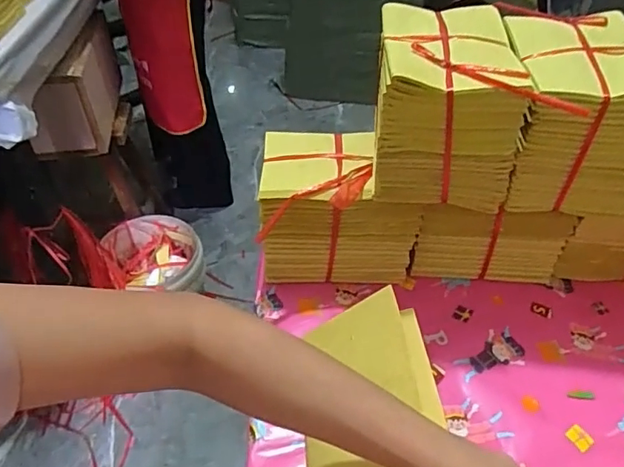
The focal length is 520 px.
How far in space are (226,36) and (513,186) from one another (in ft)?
7.53

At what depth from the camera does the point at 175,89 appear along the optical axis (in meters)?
1.43

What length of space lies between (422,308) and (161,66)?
3.720ft

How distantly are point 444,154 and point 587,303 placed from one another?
10.84 inches

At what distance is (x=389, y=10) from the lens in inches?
20.05

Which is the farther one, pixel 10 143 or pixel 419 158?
pixel 10 143

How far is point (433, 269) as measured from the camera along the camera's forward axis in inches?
23.21

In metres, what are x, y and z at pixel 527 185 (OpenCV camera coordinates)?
(0.197, -0.044, 0.467)

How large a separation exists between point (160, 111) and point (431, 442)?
1.31 meters

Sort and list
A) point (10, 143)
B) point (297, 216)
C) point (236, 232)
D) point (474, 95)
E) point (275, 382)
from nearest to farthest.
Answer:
point (275, 382) → point (474, 95) → point (297, 216) → point (10, 143) → point (236, 232)

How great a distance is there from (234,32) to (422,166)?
7.503 ft

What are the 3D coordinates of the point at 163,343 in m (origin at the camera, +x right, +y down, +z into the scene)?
(-0.087, 0.064, 0.313)

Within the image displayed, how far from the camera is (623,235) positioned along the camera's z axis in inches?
21.23

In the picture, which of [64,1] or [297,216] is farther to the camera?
[64,1]

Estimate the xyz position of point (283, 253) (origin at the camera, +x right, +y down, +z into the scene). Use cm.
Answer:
(-3.0, 2.1, 55.9)

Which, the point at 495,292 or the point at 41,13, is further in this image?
the point at 41,13

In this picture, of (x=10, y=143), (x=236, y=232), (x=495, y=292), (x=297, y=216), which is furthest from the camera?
(x=236, y=232)

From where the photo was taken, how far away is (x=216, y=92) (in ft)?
7.91

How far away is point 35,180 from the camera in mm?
1594

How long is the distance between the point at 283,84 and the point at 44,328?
2024 mm

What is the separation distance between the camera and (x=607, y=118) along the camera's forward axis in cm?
41.1

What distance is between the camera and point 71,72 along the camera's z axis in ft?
3.57

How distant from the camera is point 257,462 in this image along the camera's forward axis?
462 millimetres
